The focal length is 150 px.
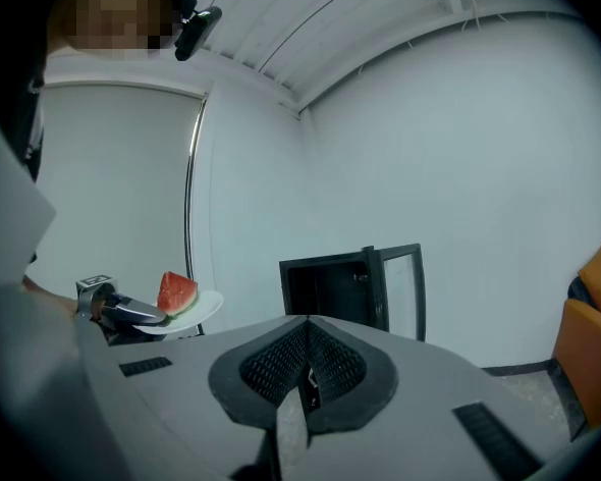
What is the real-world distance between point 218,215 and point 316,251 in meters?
0.82

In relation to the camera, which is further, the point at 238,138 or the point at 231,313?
the point at 238,138

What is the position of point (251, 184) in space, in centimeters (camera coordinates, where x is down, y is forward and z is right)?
(-38.6, 101.8, -34.5)

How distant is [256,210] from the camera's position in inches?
39.98

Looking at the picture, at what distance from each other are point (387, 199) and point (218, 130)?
1.30 metres

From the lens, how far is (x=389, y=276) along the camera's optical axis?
0.50 meters

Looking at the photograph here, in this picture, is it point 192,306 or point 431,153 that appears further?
point 431,153

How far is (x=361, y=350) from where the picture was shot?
0.06m

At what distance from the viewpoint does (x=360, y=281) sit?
59.2 cm

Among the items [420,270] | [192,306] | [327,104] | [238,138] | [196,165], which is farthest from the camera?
[327,104]

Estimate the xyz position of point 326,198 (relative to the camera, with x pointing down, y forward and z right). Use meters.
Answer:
(-0.376, 1.327, 0.229)

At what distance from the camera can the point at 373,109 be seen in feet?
3.22

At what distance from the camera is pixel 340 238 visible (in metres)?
1.24

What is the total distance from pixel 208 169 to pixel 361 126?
4.012ft

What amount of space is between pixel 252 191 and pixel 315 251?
0.70 m

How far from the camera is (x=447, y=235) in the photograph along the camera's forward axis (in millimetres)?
715

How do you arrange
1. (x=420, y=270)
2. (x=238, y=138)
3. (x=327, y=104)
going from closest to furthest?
(x=420, y=270) → (x=238, y=138) → (x=327, y=104)

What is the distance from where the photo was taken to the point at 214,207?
83.6 cm

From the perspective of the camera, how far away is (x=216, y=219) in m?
0.83

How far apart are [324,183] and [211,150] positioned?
0.94m

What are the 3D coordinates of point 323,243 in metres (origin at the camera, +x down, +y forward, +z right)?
(0.022, 1.346, 0.202)

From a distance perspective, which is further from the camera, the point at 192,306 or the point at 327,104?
the point at 327,104

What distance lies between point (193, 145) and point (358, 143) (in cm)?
128.3
